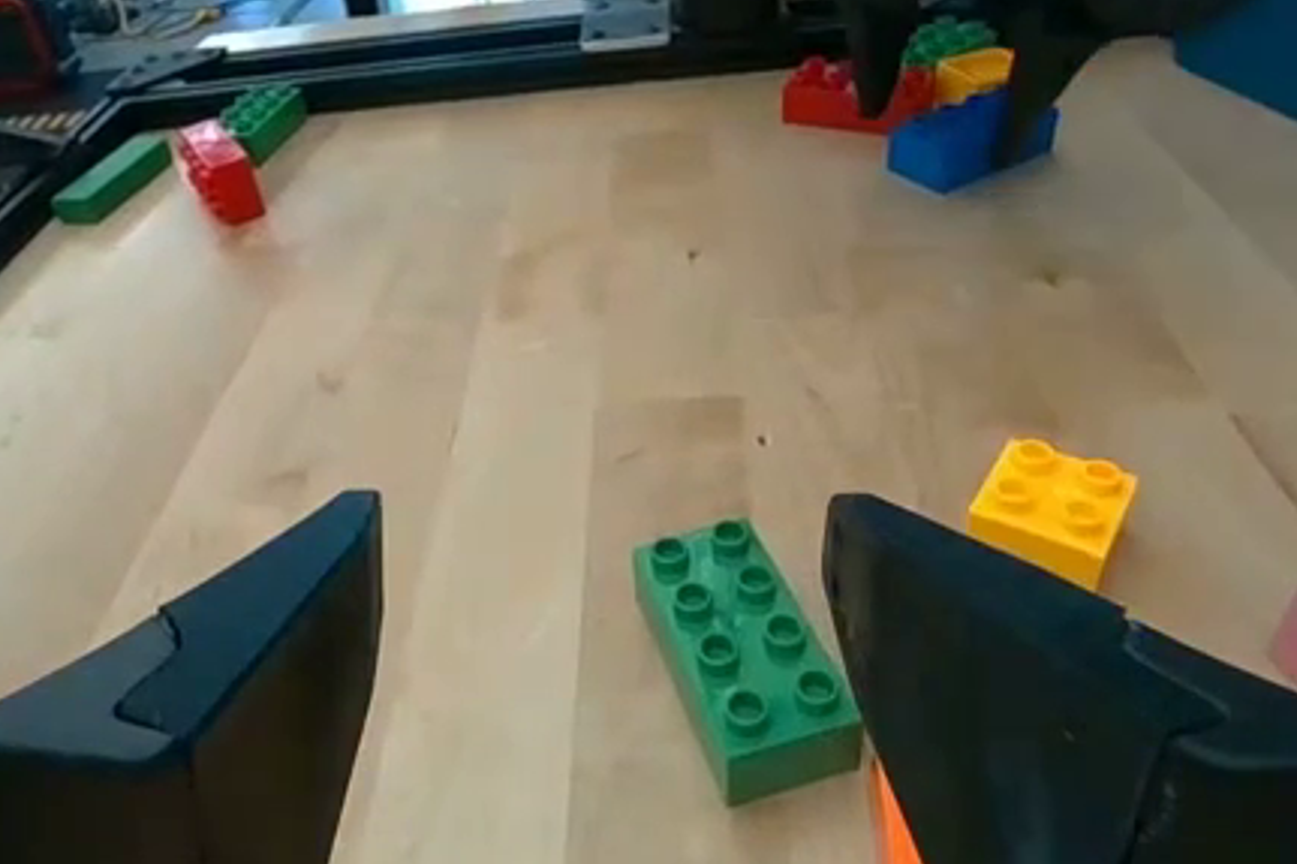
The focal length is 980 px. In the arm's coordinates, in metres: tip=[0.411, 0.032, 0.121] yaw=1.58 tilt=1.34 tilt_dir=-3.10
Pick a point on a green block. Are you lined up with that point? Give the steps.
Green block: at (759, 678)
Where the gripper would land if lowered vertically: below the image
Gap right in the image: about 0.030 m
Gap up in the image: about 0.064 m
Image right, in the arm's axes = (cos(yaw), sin(yaw)) = (cos(1.58), sin(1.58)) = (-0.009, 1.000)
Image up, in the arm's axes = (-sin(yaw), cos(yaw)) = (-1.000, -0.009)
Move = gap right * image right + gap up * image up = 0.030 * (-0.009, 1.000) + 0.064 * (-1.000, -0.009) = (-0.064, 0.029) m
New position = tip + move = (0.411, 0.032) + (-0.064, 0.029) = (0.347, 0.061) m
Distance to move = sqrt((-0.064)^2 + 0.029^2) = 0.070 m
Lined up (within 0.02 m)? 0.070 >= 0.02, so no
